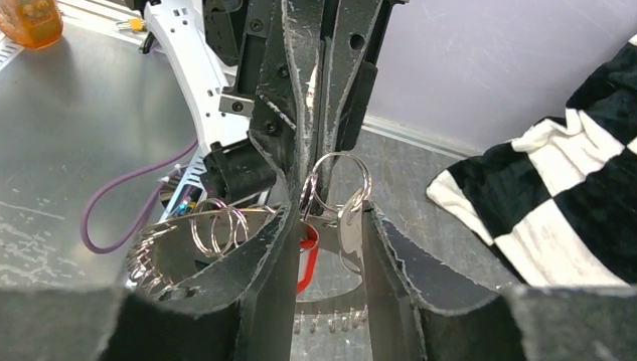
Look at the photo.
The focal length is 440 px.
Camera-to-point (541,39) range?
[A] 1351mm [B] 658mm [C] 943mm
[B] 658mm
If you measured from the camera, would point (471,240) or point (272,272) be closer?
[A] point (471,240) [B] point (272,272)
[B] point (272,272)
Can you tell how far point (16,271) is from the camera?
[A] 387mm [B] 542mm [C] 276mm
[B] 542mm
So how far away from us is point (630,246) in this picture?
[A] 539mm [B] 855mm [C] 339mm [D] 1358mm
[A] 539mm
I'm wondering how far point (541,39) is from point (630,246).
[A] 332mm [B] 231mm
[A] 332mm
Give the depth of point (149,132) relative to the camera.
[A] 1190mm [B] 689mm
[B] 689mm
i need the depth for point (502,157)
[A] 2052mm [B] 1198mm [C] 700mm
[C] 700mm
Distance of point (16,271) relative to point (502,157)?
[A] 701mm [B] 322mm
[A] 701mm
